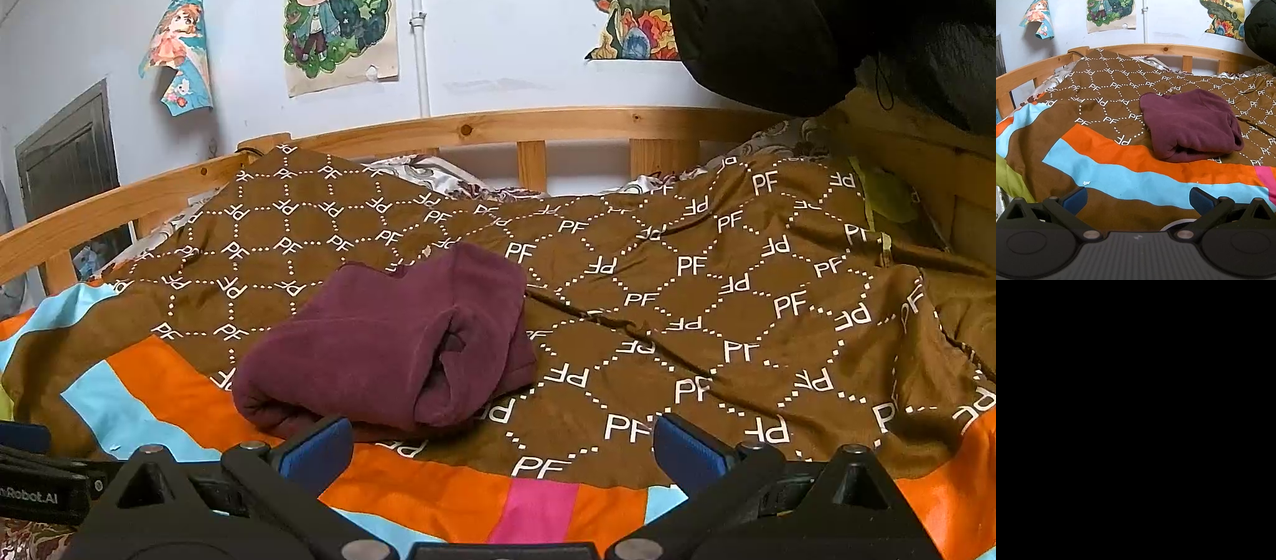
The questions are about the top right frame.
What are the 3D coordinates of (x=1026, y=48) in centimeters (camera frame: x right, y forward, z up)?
(-70.1, 71.7, 59.6)

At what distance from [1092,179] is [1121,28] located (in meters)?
0.755

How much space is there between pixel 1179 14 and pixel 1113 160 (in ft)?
2.527

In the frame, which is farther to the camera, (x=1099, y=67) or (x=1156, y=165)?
(x=1099, y=67)

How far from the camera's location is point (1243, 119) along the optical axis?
0.402m

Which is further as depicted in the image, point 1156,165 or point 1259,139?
point 1259,139

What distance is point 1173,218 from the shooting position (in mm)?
184

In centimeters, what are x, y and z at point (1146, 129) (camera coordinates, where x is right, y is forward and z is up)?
(2.4, 36.8, 2.5)

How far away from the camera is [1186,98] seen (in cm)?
43.2

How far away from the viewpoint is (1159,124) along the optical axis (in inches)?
11.30

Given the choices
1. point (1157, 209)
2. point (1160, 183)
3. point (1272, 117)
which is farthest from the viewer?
point (1272, 117)

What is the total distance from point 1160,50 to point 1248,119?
0.495 metres

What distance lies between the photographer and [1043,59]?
2.501ft

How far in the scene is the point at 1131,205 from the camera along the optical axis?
0.206 meters

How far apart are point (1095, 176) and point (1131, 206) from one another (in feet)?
0.260

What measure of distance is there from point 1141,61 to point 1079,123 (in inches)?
17.01

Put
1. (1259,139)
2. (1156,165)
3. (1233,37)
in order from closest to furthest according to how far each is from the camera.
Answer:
(1156,165) < (1259,139) < (1233,37)

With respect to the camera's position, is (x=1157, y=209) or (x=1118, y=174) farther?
(x=1118, y=174)

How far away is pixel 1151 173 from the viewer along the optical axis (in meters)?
0.254

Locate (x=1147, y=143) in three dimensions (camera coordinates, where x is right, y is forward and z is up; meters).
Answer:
(0.024, 0.328, -0.007)

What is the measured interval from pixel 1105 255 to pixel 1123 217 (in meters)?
0.161

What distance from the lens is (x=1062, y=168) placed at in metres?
0.222

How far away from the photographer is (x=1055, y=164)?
0.219 m
